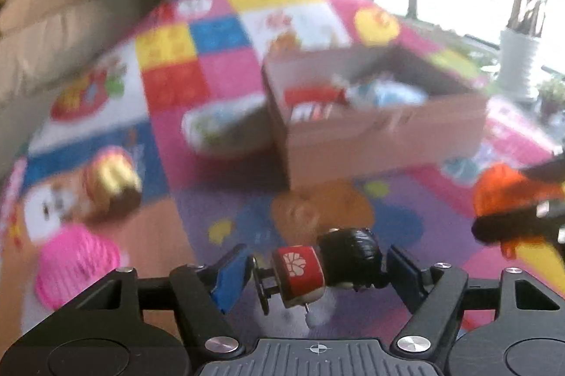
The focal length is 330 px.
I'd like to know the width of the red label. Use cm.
1.7 cm.

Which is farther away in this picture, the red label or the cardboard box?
The cardboard box.

